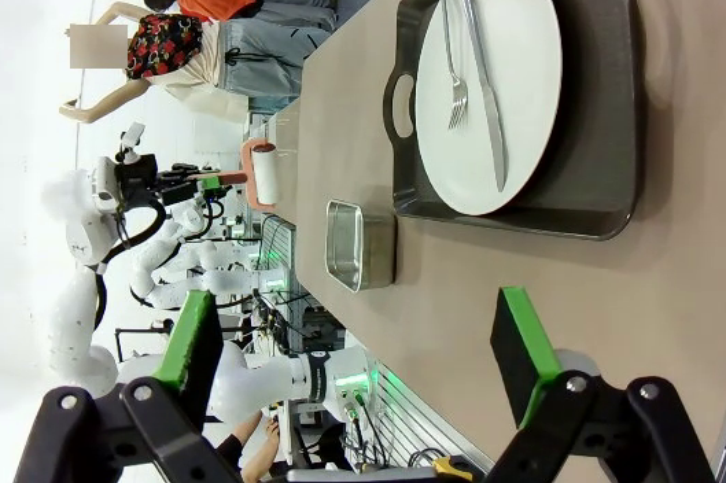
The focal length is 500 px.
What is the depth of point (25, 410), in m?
4.000
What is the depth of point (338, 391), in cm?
110.2
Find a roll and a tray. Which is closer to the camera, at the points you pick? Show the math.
Roll: pixel (264, 155), depth ≈ 84.4 cm
Tray: pixel (581, 192), depth ≈ 36.4 cm
Compare the depths: 36.4 < 84.4
Answer: tray
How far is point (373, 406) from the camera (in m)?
1.095
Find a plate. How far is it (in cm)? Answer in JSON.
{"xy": [513, 4], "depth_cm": 43.2}
